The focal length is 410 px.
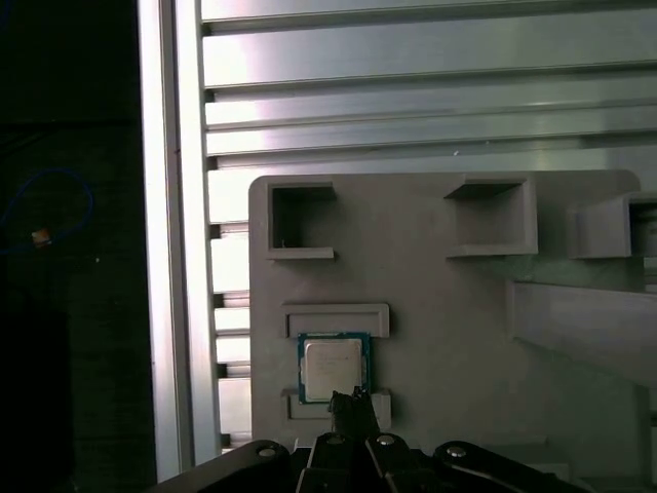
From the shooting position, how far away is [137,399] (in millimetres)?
1081

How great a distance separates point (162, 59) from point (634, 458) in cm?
35.0

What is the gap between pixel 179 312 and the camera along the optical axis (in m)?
0.235

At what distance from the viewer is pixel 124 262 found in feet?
3.608

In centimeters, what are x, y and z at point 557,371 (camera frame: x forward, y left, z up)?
(22.1, -12.6, -6.6)

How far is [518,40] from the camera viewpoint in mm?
233

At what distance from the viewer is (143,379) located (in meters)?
1.083

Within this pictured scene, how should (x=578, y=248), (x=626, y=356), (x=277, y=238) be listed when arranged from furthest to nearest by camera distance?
(x=578, y=248) > (x=277, y=238) > (x=626, y=356)

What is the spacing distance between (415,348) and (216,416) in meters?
0.120

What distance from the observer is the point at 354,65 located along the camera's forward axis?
0.234 m

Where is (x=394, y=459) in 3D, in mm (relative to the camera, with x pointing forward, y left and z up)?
(100, -16, -52)

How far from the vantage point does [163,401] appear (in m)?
0.231

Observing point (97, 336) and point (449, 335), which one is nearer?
point (449, 335)

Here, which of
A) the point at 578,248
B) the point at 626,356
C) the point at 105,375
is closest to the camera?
the point at 626,356

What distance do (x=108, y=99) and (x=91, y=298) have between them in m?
0.552

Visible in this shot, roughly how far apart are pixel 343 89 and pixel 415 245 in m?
0.101

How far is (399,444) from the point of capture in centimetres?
10.9

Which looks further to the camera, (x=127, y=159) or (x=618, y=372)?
(x=127, y=159)

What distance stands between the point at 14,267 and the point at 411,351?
49.74 inches

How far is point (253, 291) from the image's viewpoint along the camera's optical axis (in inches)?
8.87

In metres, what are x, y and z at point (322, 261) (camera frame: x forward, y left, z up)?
(0.225, 0.003, -0.005)

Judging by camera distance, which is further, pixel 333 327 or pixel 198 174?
pixel 198 174

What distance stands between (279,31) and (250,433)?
0.234 m
